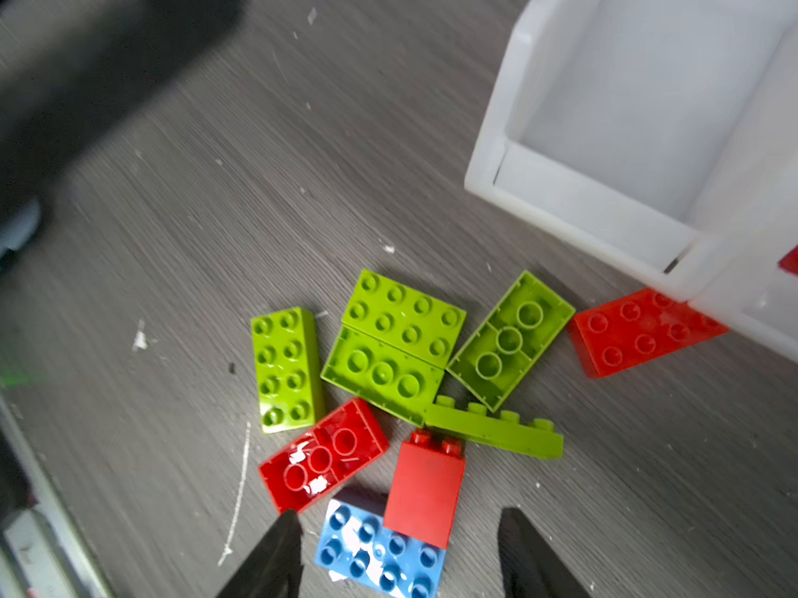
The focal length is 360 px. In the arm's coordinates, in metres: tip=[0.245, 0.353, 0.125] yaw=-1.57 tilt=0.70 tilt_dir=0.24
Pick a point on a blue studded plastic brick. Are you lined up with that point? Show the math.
Blue studded plastic brick: at (377, 557)
Where the gripper would land if lowered vertically: (433, 471)
Error right in the image ≈ -0.029 m
Error up in the image ≈ -0.040 m
Image right, in the arm's axes = (cos(yaw), sin(yaw)) = (cos(-1.57), sin(-1.57)) = (0.001, -1.000)
Image up, in the arm's axes = (-sin(yaw), cos(yaw)) = (1.000, 0.001)
Move = error right × image right + error up × image up = -0.029 × (0.001, -1.000) + (-0.040) × (1.000, 0.001) = (-0.040, 0.029) m
Target = tip + move = (0.245, 0.353) + (-0.040, 0.029) = (0.205, 0.382) m
Distance to move = √((-0.040)² + 0.029²) = 0.049 m
Lined up (within 0.02 m)? 0.049 ≥ 0.02, so no
